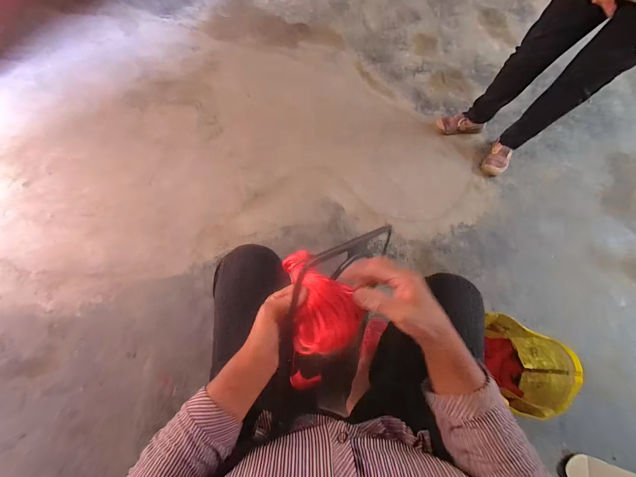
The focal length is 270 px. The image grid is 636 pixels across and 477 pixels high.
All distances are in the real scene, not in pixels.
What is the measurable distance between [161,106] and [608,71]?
1745 mm

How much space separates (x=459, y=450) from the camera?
1.165 ft

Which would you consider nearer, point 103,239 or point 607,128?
point 103,239

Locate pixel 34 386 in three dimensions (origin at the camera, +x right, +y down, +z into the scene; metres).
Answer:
(-0.874, 0.455, 0.826)

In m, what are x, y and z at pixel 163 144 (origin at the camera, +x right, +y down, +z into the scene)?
(-0.694, -0.425, 1.206)

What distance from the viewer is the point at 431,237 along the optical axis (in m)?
1.04

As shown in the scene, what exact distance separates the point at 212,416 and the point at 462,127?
1.40m

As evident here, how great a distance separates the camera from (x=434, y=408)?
0.39 meters

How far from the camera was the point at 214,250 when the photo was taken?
1007 mm

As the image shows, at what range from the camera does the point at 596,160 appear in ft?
3.80

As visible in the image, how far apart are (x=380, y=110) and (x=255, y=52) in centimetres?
78.0

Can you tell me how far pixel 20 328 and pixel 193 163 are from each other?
819 mm

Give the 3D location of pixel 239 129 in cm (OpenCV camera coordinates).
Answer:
(-36.6, -50.5, 124.4)

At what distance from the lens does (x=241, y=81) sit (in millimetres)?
1383

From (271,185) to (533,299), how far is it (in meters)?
1.05

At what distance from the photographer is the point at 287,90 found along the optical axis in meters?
1.39

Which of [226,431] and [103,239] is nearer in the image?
[226,431]

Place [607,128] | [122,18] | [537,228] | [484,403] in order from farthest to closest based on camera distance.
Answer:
[122,18], [607,128], [537,228], [484,403]

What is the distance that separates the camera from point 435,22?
1.60 meters

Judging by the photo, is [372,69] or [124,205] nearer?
[124,205]

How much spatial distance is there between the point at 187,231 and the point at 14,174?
84.0 cm

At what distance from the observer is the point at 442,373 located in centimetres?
35.4

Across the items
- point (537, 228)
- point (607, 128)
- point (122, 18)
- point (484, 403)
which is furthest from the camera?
point (122, 18)
